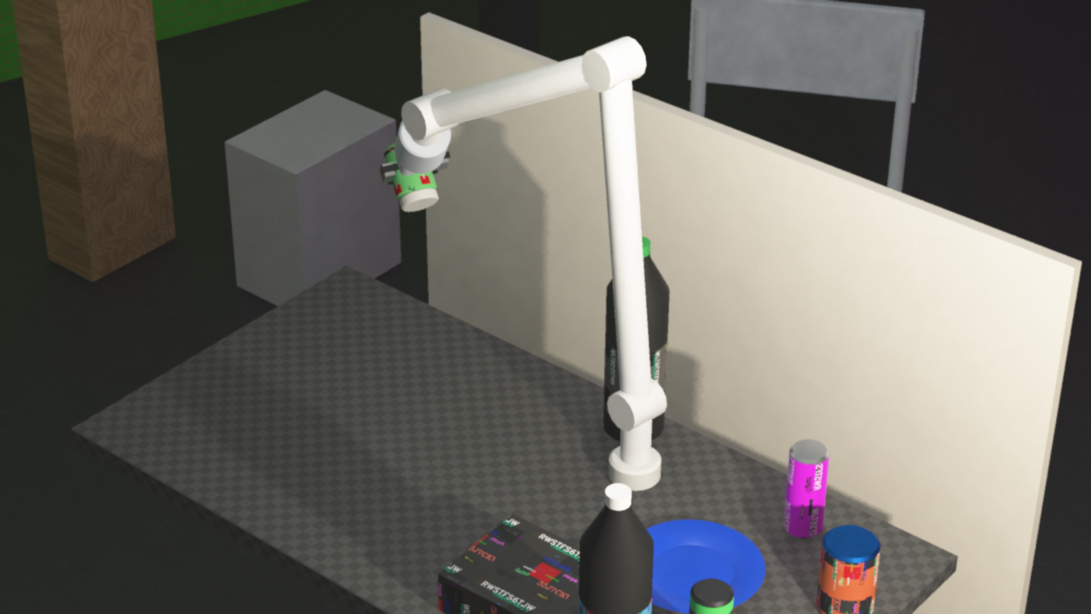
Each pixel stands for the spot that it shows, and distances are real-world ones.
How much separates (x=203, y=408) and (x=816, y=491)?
2.990 ft

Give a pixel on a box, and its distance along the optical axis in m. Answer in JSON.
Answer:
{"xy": [513, 574], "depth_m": 2.836}

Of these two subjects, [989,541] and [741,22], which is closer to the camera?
[989,541]

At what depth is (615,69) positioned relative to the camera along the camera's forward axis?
109.17 inches

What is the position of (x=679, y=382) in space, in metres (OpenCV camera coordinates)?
(0.210, 0.118, 3.479)

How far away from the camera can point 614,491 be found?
8.460 ft

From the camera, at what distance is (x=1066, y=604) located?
392.8 centimetres

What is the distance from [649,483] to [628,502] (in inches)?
19.77

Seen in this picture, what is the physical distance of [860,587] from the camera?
281.5 cm

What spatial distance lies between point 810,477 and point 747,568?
0.478 ft

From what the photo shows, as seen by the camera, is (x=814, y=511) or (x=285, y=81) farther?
(x=285, y=81)

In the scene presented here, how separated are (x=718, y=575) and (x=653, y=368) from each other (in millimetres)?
332

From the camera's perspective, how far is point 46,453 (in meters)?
4.28

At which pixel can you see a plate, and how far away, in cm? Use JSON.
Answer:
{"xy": [701, 558], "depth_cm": 295.4}

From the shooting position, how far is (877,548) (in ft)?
9.22

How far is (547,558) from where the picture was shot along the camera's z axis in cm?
286.2

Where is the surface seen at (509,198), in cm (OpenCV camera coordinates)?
(-5.8, -17.4, 355.2)

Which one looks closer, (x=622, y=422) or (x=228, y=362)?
(x=622, y=422)

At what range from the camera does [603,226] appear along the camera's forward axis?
11.283 feet
